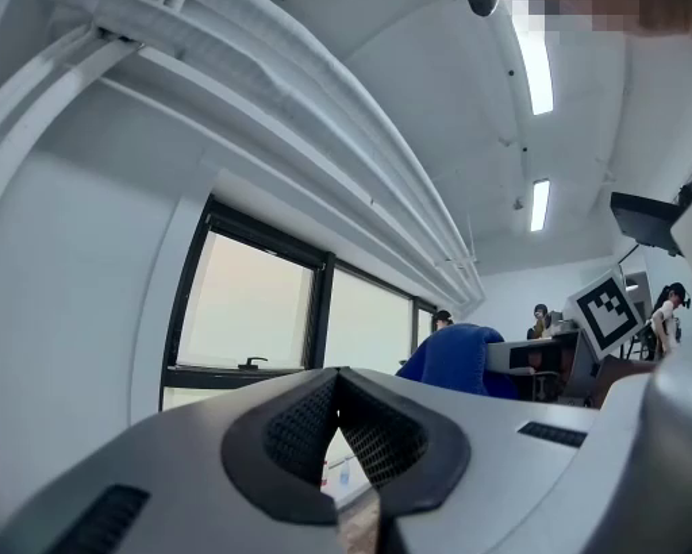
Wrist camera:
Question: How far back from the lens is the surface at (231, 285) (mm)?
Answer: 1051 mm

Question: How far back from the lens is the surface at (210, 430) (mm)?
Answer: 49 mm

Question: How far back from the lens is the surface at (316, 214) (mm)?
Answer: 1110 mm

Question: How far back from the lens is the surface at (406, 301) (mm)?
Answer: 2749 mm

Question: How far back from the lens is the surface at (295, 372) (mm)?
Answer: 1226 mm

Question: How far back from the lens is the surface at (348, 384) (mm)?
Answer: 97 mm

